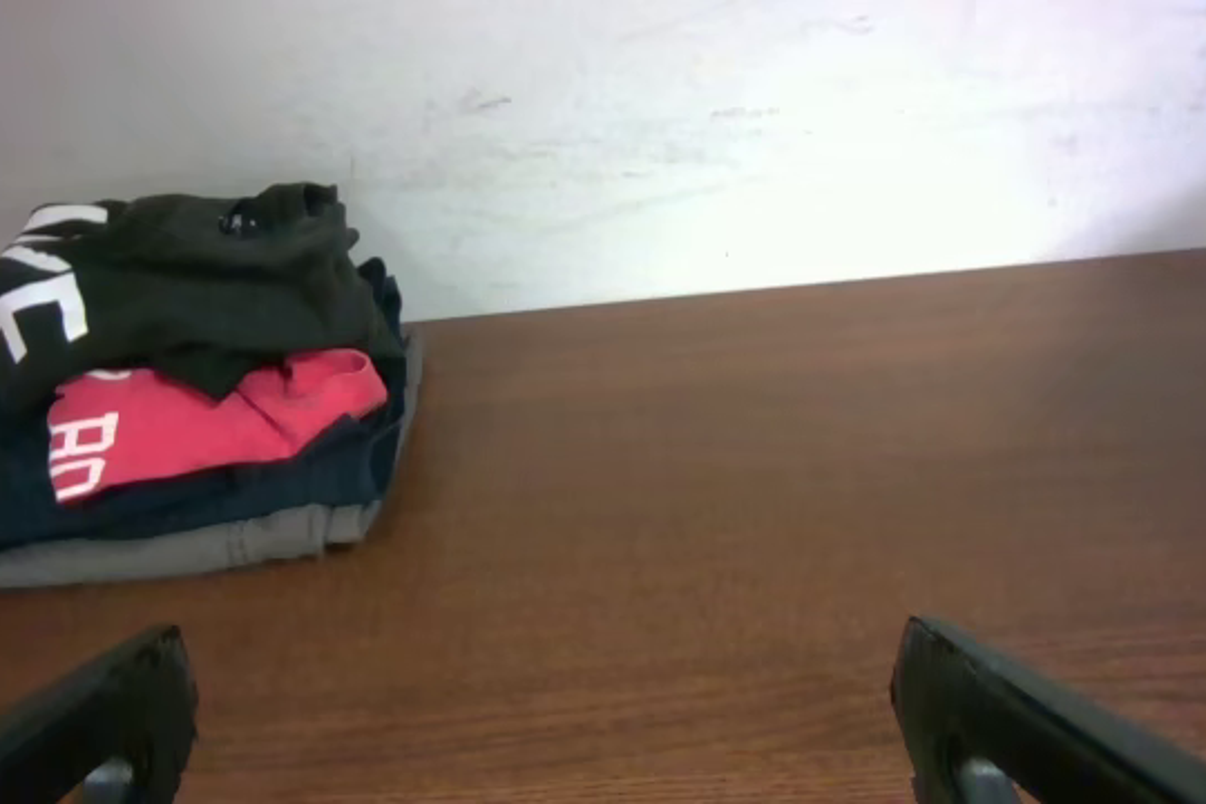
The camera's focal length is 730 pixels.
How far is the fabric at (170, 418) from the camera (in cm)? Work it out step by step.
Real size ≈ 16.0 cm
Endpoints: (50, 443), (378, 377)
Apparent size = √((378 - 50)² + (443 - 377)²) = 335 px
Distance = focal length · real size / apparent size = 730 · 16.0 / 335 = 34.9 cm
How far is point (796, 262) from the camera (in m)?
0.606
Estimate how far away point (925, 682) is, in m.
0.088
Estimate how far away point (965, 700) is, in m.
0.079
